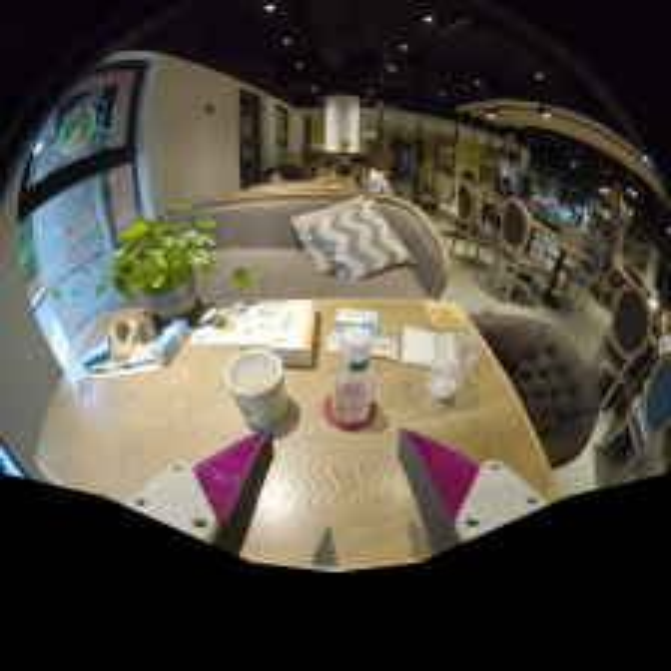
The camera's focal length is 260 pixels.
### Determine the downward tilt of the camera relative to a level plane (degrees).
approx. 40 degrees

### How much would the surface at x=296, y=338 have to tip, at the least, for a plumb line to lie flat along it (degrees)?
approx. 90 degrees

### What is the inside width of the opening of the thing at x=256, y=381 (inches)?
approx. 3.1 inches

